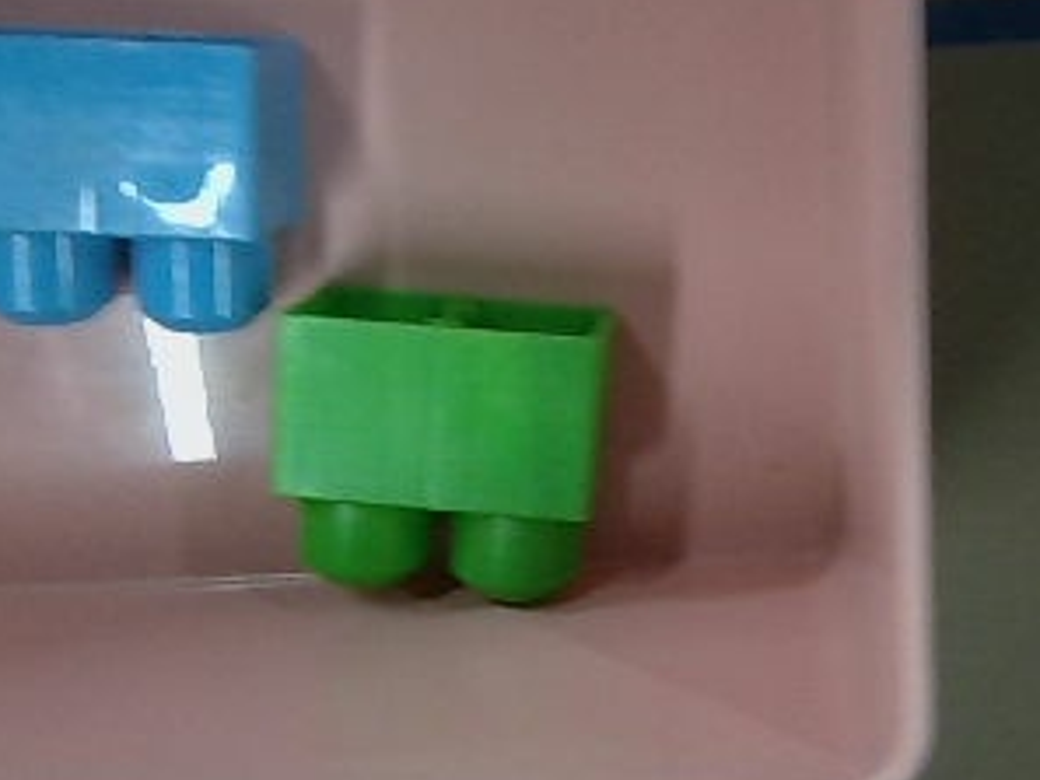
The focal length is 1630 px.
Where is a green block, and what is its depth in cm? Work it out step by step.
Position in the image: (421, 403)
Edge pixels: (278, 428), (595, 458)
Size in pixels = sqrt((595 - 278)**2 + (458 - 428)**2) = 318 px
True size ~ 6.2 cm
Depth = focal length * true size / size in pixels = 1630 * 6.2 / 318 = 31.8 cm
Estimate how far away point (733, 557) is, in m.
0.353
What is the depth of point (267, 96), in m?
0.314
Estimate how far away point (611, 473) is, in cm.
35.0
